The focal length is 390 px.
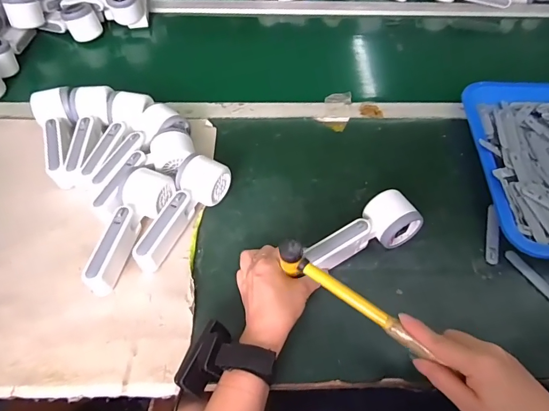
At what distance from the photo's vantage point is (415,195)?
55.4 centimetres

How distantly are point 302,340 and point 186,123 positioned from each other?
0.355 metres

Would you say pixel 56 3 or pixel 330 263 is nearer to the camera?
pixel 330 263

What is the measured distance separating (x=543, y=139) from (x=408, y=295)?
33.3 cm

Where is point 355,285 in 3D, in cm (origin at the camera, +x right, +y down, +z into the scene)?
(10.1, 9.9, 48.1)

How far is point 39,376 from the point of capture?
41.5 cm

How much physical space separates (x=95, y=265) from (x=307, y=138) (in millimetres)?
350

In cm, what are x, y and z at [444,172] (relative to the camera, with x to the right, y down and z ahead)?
(25.1, -4.8, 57.6)

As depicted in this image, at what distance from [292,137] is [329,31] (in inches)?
22.60

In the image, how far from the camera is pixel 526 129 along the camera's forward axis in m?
0.599

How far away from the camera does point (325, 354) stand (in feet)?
1.386

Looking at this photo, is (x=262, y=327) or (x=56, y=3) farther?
(x=56, y=3)

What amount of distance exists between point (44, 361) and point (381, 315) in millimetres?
357

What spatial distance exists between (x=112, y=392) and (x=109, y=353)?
40mm

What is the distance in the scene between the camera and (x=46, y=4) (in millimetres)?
798

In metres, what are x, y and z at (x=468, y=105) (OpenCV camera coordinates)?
(0.305, -0.157, 0.614)

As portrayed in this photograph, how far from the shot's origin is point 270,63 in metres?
1.040

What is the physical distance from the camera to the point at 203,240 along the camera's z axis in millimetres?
514

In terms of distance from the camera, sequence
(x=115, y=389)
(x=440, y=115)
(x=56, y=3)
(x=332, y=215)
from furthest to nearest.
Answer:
(x=56, y=3)
(x=440, y=115)
(x=332, y=215)
(x=115, y=389)

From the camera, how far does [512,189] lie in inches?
20.23

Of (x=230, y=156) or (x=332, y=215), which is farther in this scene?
(x=230, y=156)

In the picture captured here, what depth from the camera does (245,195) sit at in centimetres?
56.2

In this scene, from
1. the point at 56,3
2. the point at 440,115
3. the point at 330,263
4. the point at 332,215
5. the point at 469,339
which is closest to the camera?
the point at 469,339
